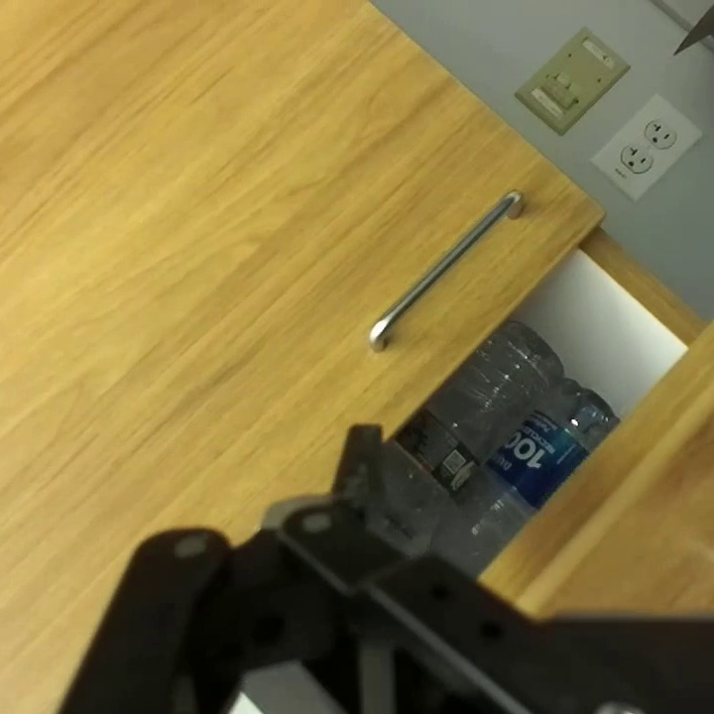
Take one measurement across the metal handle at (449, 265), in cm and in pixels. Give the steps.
Real size ≈ 10.6 cm
Endpoints: (370, 345), (522, 194)
Size in the image = √((522 - 370)² + (345 - 194)²) = 214 px
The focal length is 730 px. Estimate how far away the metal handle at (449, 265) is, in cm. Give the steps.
Distance from the camera = focal length × real size / size in the image = 730 × 10.6 / 214 = 36.2 cm
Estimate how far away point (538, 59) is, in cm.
79.2
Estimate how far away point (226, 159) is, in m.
0.389
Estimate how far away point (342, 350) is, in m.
0.368
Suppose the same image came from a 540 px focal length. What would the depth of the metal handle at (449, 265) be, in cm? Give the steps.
Distance from the camera = focal length × real size / size in the image = 540 × 10.6 / 214 = 26.7 cm
